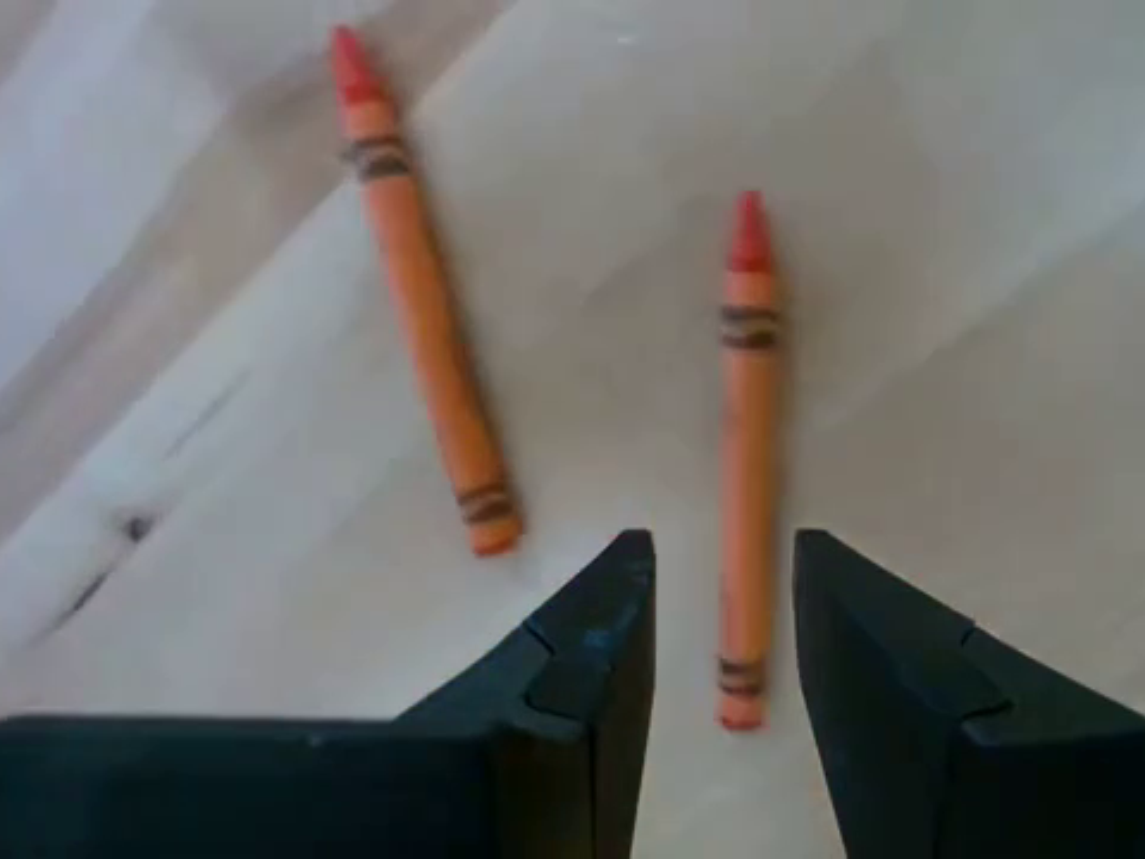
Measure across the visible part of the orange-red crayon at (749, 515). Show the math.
Real span ~ 9.3 cm
Opposite edges: (748, 729), (752, 192)
Span in the image = sqrt((752 - 748)**2 + (729 - 192)**2) = 537 px
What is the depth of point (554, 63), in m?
0.122
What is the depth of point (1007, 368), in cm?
12.1
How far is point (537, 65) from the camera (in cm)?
12.2
